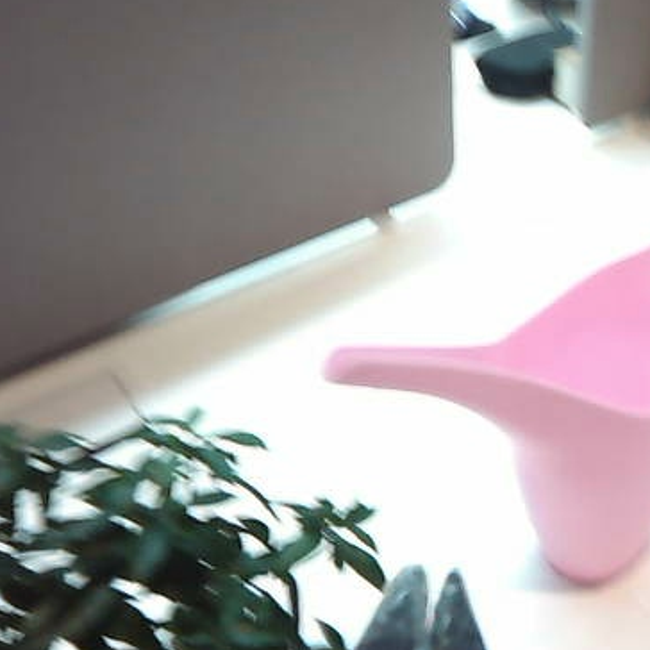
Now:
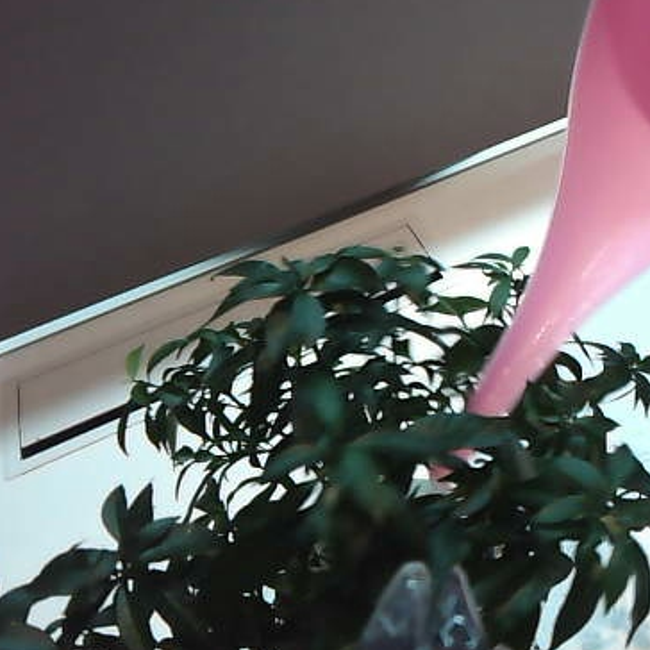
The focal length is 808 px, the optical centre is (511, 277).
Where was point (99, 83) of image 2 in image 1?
out of view
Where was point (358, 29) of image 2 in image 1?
[42, 164]
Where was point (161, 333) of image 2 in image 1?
out of view
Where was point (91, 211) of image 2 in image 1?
out of view
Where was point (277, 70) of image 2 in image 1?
out of view
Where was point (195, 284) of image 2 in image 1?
out of view
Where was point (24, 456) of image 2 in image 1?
out of view
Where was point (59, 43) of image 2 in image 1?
out of view
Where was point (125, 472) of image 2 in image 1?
out of view
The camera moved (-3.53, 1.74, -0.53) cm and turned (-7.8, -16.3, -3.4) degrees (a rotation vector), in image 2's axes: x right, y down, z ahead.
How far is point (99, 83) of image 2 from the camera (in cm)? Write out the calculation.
In image 1: out of view, so can't triangulate
Estimated depth ≈ 64.0 cm
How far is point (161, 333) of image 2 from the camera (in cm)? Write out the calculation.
In image 1: out of view, so can't triangulate
Estimated depth ≈ 75.3 cm
